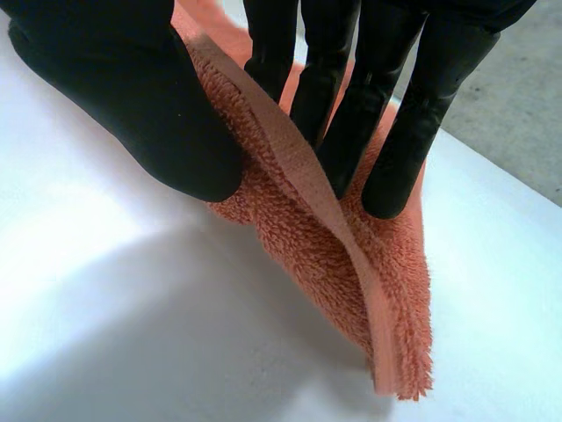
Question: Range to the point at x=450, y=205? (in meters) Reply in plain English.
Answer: It's roughly 0.386 meters from the lens.

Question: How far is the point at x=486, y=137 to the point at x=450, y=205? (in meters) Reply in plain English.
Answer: The distance is about 0.247 meters.

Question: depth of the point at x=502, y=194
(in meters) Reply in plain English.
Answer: Roughly 0.462 meters from the viewpoint.

